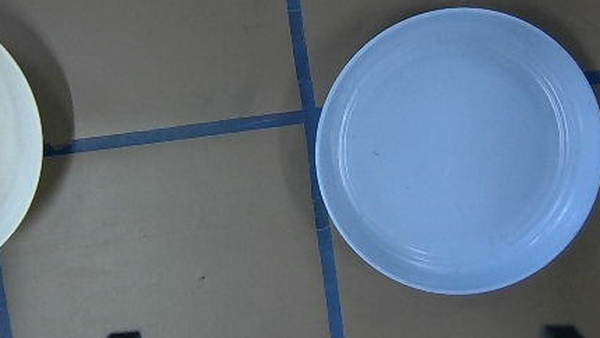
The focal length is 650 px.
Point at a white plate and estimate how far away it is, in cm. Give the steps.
Position in the image: (461, 140)
Edges: (358, 253), (562, 49)
Apparent size = sqrt((562 - 358)^2 + (253 - 49)^2) = 288 px
True size ≈ 20.0 cm
Distance = focal length * true size / apparent size = 650 * 20.0 / 288 = 45.1 cm
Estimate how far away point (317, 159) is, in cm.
45.2
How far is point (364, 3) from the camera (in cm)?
47.1
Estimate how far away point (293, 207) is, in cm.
48.1
